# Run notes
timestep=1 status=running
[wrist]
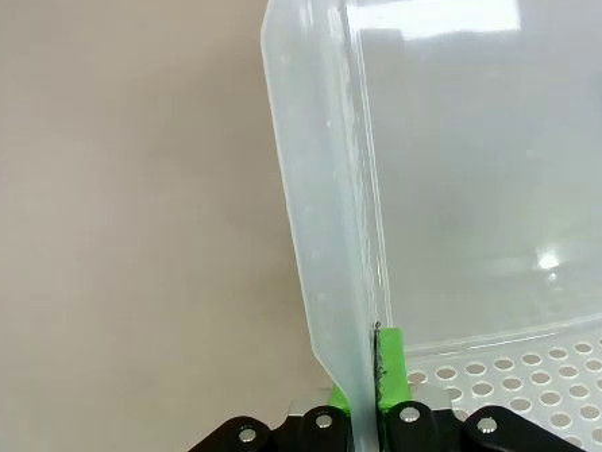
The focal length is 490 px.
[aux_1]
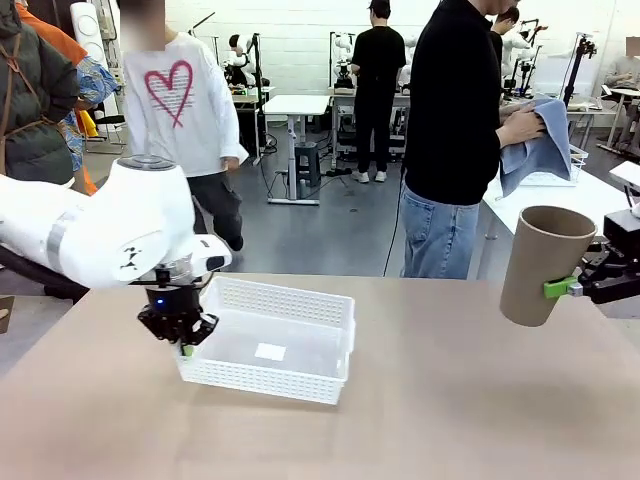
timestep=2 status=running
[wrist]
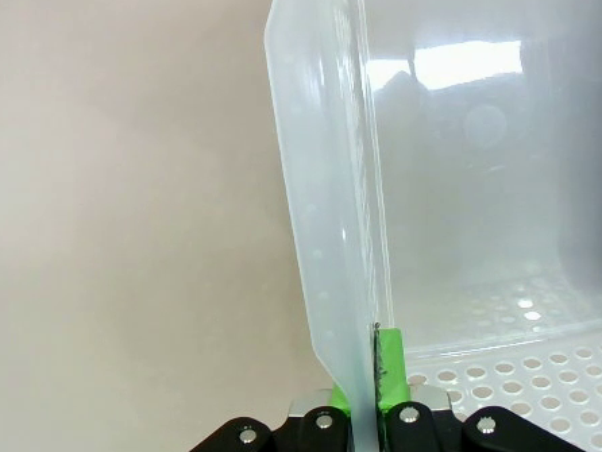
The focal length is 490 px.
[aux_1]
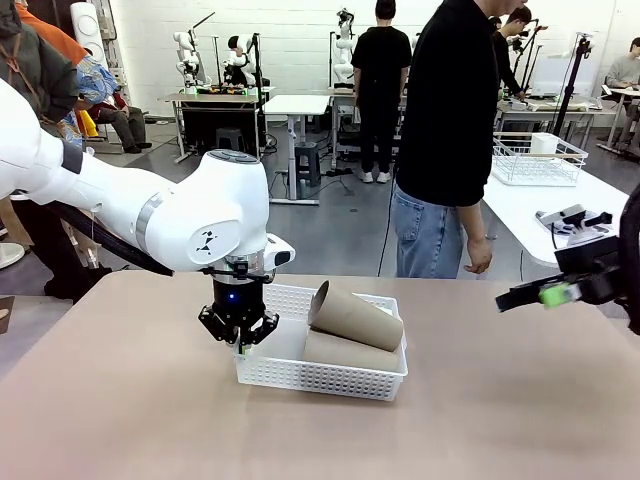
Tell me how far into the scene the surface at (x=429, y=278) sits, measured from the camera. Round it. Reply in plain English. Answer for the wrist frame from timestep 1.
Close to 20 cm.
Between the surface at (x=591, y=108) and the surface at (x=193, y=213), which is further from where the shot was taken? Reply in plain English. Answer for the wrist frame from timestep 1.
It would be the surface at (x=193, y=213).
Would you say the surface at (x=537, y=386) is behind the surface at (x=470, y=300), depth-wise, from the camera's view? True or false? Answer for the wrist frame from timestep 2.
False.
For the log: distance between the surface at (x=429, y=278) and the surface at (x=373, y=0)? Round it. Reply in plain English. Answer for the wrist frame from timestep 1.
Straight line: 11 cm.
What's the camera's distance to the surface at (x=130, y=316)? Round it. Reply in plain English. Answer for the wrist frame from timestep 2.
Its depth is about 25 cm.
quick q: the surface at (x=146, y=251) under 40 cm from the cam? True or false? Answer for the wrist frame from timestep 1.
True.
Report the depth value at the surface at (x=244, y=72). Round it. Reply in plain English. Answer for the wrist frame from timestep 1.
The depth is 20 cm.
